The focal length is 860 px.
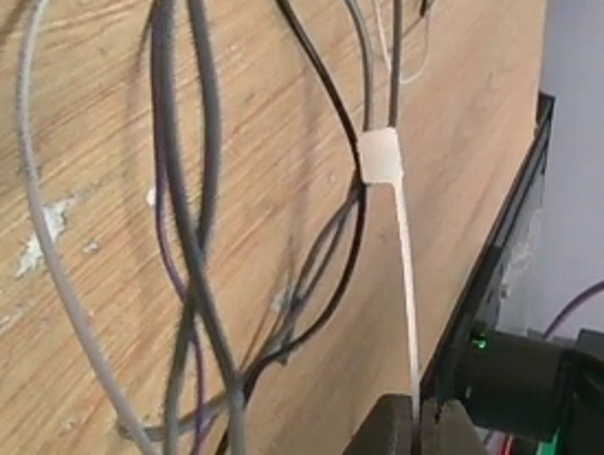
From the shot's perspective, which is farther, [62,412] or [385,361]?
[385,361]

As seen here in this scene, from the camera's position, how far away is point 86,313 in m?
0.178

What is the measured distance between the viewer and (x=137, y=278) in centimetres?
19.4

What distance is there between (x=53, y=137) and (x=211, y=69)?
5.1 centimetres

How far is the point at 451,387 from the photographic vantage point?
0.496 m

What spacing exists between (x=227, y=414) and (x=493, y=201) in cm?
37.6

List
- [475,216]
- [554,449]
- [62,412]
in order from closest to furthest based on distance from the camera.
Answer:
[62,412] → [554,449] → [475,216]

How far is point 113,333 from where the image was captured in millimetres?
189

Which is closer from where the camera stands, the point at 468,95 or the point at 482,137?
the point at 468,95

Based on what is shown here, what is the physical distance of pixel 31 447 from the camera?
16.9cm

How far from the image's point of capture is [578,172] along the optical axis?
759 mm

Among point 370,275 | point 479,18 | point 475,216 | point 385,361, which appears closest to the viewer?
point 370,275

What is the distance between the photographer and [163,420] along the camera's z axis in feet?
0.702

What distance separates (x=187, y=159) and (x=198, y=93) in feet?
0.050

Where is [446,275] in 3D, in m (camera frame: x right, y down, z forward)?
(0.083, 0.028, 0.484)

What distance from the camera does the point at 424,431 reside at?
119 millimetres

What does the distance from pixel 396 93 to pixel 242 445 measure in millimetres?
153

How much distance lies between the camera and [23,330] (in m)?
0.162

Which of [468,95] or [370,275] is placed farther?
[468,95]

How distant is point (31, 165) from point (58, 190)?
0.010 metres

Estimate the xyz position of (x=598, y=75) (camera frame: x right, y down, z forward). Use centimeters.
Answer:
(24.7, -12.7, 70.8)

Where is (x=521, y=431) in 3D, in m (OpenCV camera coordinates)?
(0.132, 0.122, 0.496)

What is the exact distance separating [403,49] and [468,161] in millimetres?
160
